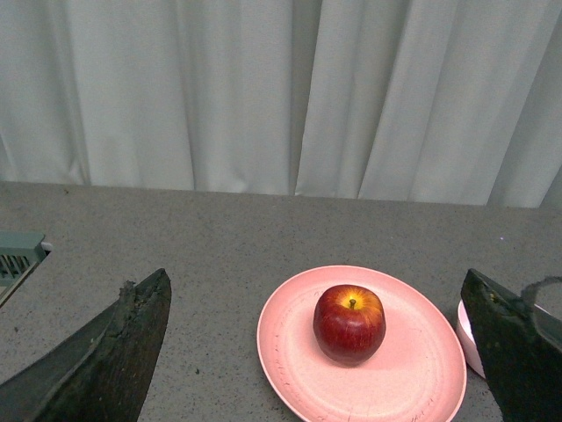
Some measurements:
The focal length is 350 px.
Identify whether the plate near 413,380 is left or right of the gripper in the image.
right
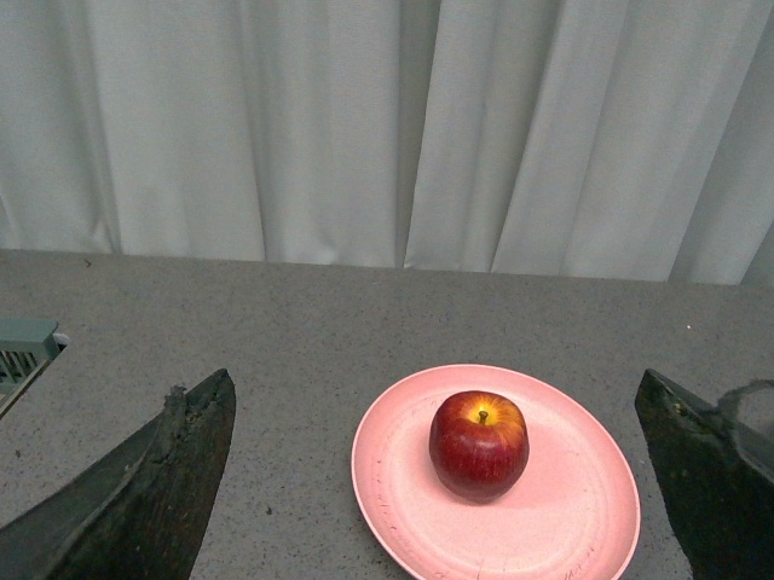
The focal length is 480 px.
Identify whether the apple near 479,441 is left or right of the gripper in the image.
right
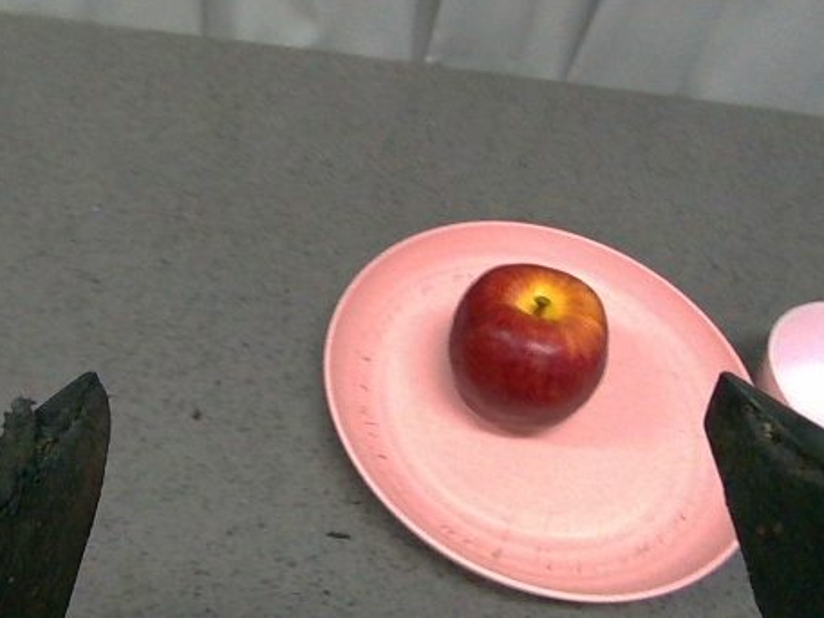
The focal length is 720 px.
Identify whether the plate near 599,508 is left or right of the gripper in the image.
right
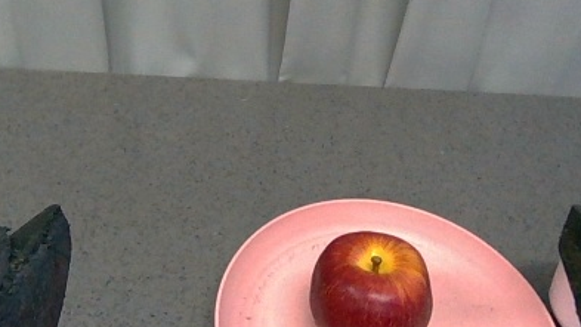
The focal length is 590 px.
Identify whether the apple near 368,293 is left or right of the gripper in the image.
right
